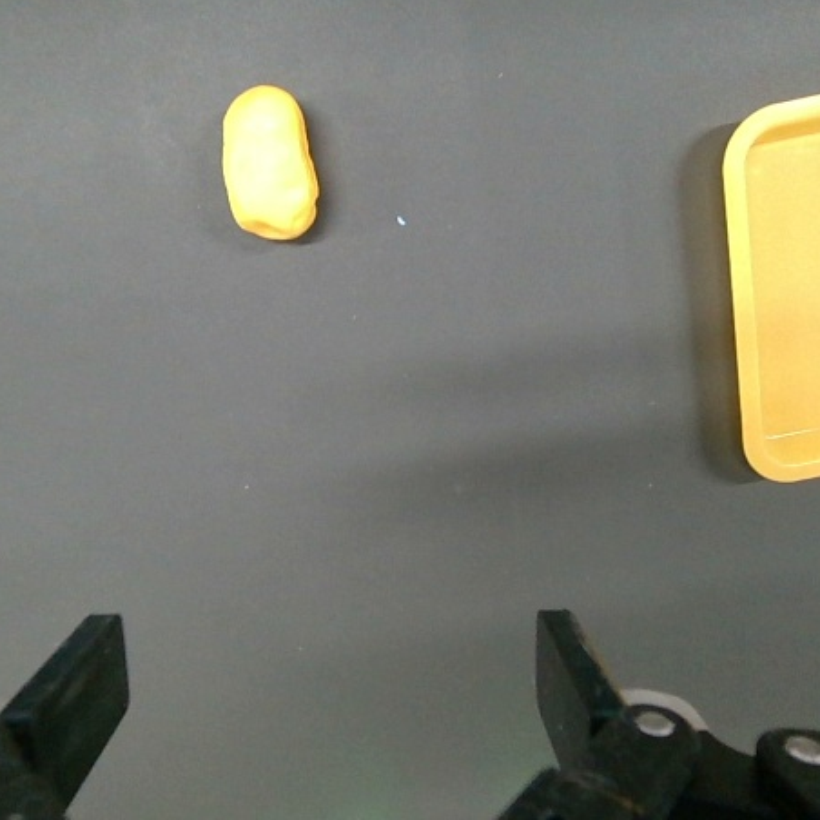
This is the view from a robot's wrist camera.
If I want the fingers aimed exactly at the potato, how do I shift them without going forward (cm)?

left by 5.5; up by 17.9

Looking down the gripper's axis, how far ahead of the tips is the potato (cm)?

28.2

